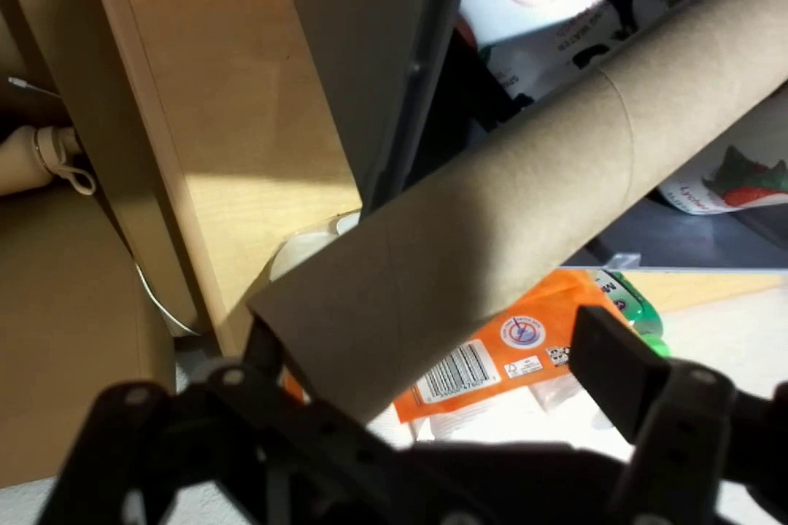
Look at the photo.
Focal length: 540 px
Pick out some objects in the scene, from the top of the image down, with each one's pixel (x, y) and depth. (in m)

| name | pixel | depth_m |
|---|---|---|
| brown cardboard tube | [365, 317] | 0.139 |
| orange plastic package | [527, 344] | 0.445 |

